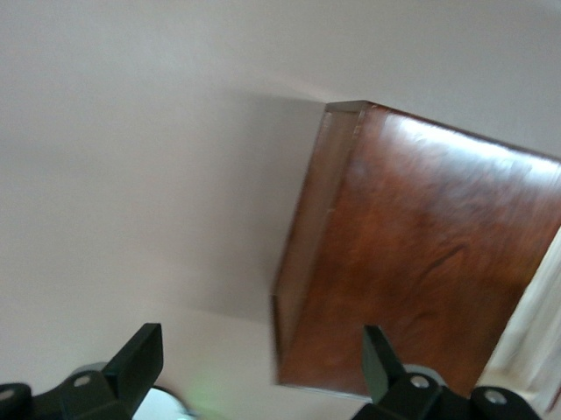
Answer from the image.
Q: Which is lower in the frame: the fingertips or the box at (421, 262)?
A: The fingertips.
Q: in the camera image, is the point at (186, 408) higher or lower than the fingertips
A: Lower.
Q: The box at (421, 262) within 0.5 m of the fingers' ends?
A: Yep.
